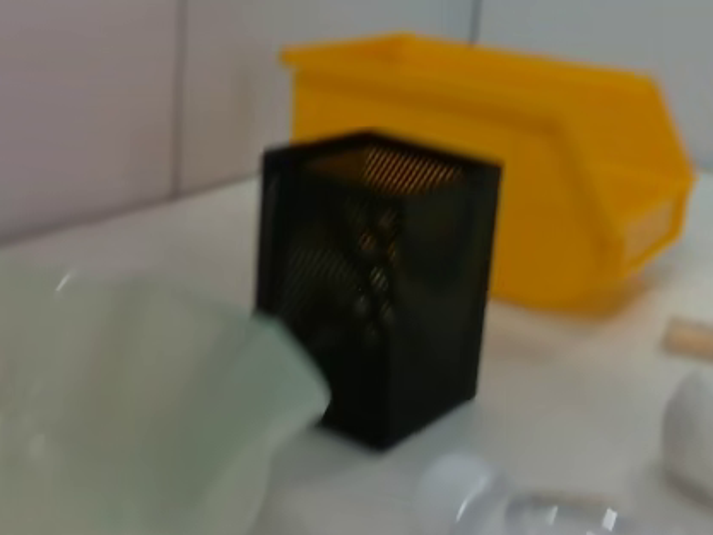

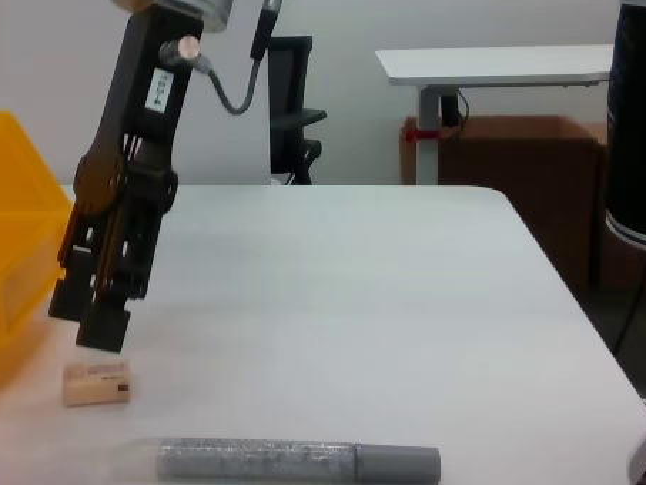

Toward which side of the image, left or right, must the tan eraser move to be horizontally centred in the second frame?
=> right
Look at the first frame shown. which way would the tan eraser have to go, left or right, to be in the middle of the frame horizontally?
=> left
